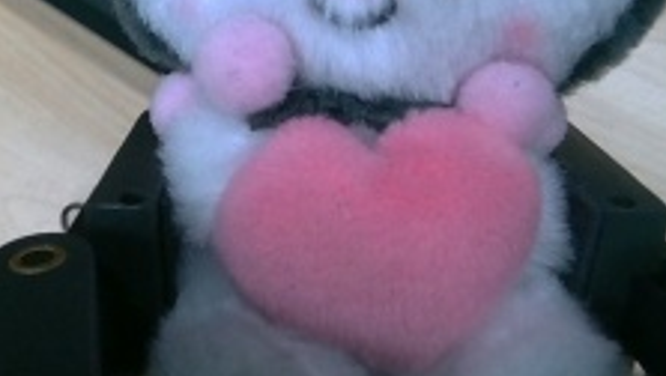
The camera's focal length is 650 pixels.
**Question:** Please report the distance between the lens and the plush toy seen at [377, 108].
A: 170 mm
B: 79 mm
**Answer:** B

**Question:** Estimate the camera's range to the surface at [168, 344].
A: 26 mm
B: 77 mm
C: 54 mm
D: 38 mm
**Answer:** B

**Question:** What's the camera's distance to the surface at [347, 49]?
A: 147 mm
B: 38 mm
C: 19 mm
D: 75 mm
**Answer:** D

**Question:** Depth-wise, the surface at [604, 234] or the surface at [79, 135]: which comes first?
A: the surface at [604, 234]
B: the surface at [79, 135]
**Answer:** A

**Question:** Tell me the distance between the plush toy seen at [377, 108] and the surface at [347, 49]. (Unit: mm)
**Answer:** 9 mm

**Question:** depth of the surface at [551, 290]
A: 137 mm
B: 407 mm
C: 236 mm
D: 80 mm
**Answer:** D

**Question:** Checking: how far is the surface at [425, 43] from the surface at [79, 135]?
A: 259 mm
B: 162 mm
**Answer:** A

